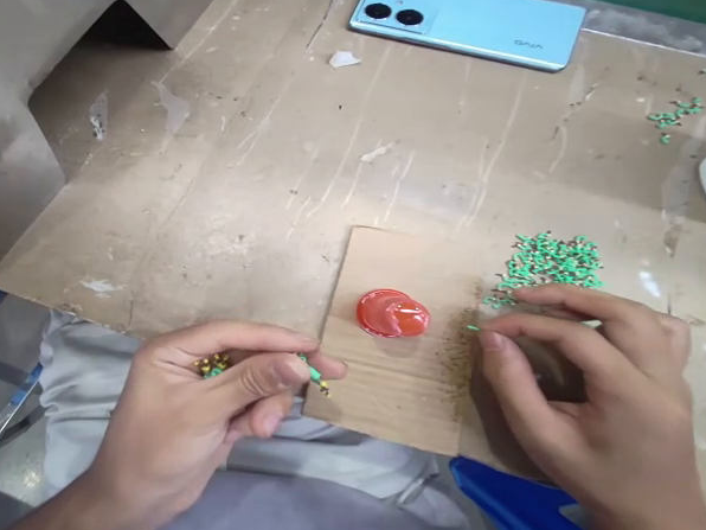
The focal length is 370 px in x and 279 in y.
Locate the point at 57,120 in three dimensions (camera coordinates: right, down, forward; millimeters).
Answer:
(-213, -140, 210)

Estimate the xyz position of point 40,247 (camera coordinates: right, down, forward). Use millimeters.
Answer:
(-208, -12, 203)

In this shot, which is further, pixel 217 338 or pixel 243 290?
pixel 243 290

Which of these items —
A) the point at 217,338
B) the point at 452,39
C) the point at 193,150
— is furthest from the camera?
the point at 452,39

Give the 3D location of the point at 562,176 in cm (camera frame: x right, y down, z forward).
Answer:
(13.7, -8.4, 30.3)

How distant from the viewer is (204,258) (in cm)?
23.2

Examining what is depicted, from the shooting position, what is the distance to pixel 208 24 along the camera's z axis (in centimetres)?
24.3

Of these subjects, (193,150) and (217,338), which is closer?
(217,338)

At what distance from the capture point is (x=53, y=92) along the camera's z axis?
0.695 ft

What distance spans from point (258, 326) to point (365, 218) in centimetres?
13.3

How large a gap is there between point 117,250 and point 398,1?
32.4 centimetres

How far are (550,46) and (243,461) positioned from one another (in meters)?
0.480

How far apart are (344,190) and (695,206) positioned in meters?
0.233

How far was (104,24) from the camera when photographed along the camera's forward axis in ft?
0.723

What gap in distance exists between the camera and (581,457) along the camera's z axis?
0.222 m

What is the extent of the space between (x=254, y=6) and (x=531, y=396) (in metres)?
0.385

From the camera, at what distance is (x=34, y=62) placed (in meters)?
0.130

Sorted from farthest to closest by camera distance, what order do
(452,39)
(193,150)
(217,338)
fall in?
(452,39)
(193,150)
(217,338)

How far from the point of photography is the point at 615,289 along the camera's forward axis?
11.86 inches

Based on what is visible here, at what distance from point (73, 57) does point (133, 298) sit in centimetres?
25.6

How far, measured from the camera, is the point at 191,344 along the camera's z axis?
16.8 cm

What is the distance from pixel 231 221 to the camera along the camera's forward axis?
238 millimetres
